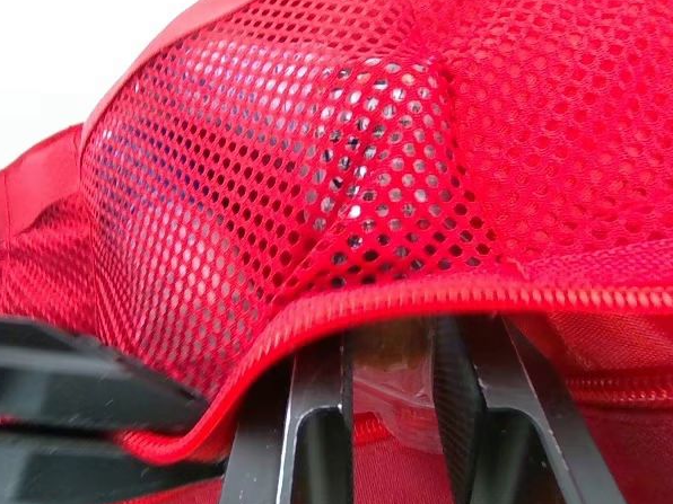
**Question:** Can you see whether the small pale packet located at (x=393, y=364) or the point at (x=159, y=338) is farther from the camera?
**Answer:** The point at (x=159, y=338) is the more distant one.

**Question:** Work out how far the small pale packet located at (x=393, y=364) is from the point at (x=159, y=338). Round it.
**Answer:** Roughly 6 centimeters.

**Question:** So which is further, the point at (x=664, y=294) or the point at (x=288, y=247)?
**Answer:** Looks like the point at (x=288, y=247).

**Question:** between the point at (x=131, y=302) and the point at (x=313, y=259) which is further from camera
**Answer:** Probably the point at (x=131, y=302).

